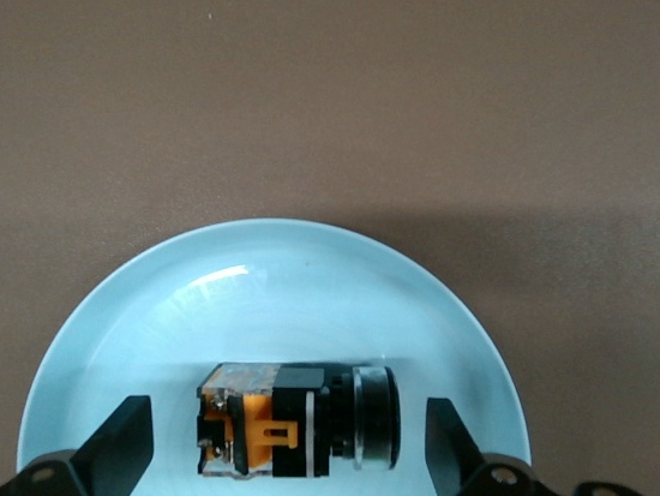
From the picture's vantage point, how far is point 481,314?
18.5cm

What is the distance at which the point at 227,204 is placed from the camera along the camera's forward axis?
18.4 cm

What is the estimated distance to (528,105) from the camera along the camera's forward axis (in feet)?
0.605

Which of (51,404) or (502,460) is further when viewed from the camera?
(51,404)

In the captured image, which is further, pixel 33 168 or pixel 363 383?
pixel 33 168

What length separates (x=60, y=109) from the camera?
184 millimetres

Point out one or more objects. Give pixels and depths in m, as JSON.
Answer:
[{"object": "orange switch", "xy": [289, 423], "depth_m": 0.148}, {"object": "light blue plate", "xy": [265, 279], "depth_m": 0.175}]

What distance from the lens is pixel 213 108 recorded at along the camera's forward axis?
0.184 meters

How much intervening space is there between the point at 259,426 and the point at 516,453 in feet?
0.308

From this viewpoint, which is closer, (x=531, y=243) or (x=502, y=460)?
(x=502, y=460)

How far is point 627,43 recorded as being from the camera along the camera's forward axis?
0.185 metres

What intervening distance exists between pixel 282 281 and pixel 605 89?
0.147 metres

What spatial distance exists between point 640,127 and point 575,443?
0.127 meters

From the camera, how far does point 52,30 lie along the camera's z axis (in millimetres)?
184

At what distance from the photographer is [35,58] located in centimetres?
18.4

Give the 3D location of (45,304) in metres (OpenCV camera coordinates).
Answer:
(-0.116, 0.023, 0.184)

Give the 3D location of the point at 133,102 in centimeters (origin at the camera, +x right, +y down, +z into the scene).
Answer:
(-7.9, -5.8, 18.4)

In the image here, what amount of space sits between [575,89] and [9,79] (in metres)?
0.227
